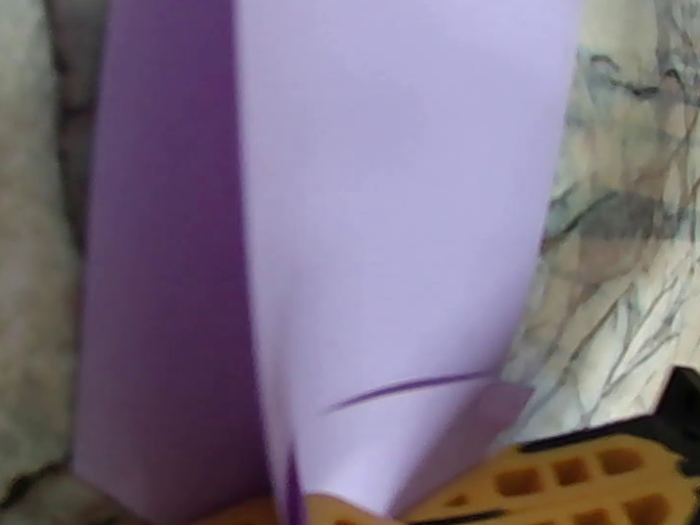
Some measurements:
[INFO] lens-to-paper near (394, 107) distance: 9.3 centimetres
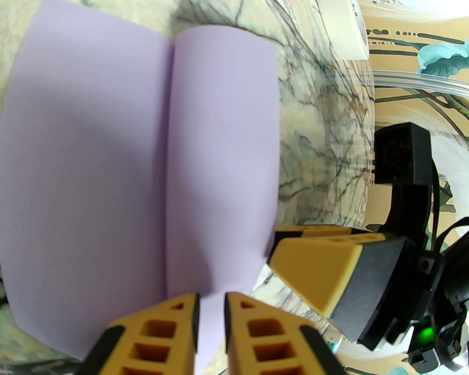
[INFO] lens-to-paper plane near (109, 165) distance: 7.0 centimetres
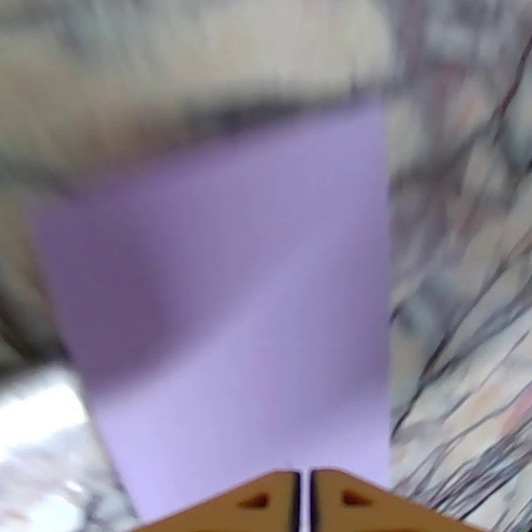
[INFO] lens-to-tall lavender rectangle near (242, 293) distance: 13.1 centimetres
